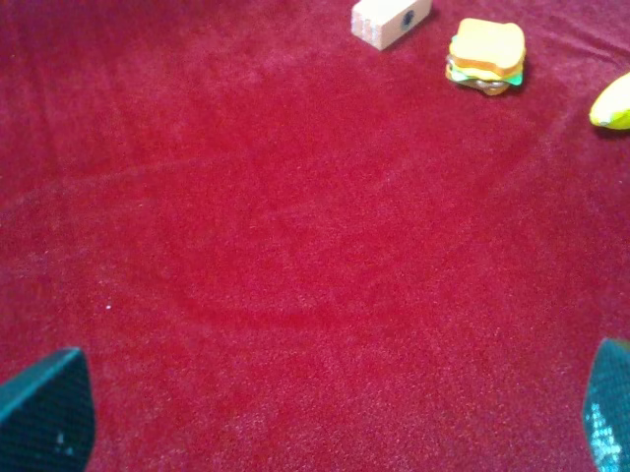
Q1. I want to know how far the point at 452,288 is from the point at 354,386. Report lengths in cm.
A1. 9.1 centimeters

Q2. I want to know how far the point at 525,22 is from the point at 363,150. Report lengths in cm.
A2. 19.6 centimeters

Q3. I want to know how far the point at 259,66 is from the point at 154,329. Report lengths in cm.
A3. 23.7 centimeters

